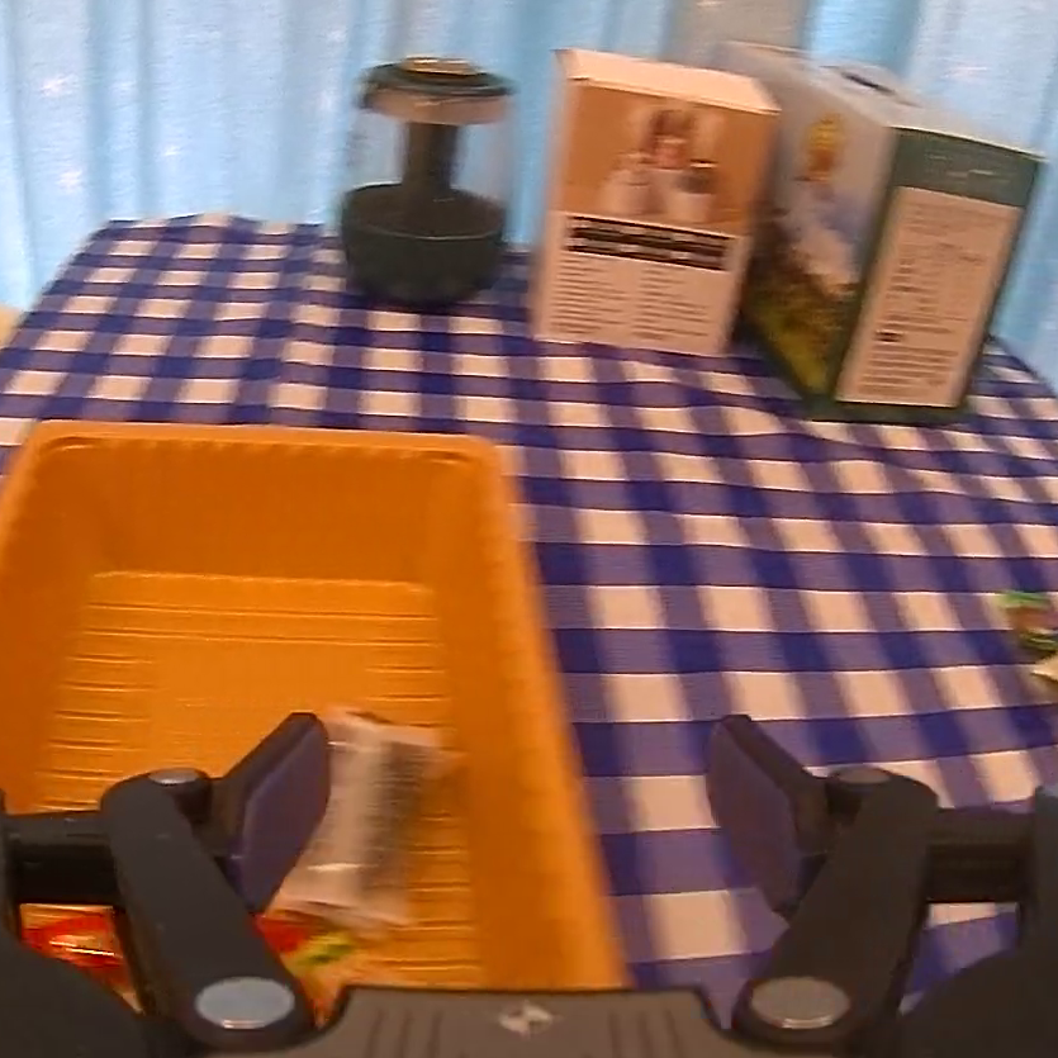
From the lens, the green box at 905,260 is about 21.2 inches away.
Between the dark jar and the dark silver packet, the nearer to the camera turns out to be the dark silver packet.
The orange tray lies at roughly 15.5 inches from the camera.
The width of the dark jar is 4.6 inches.
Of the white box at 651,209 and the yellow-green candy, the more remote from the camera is the white box.
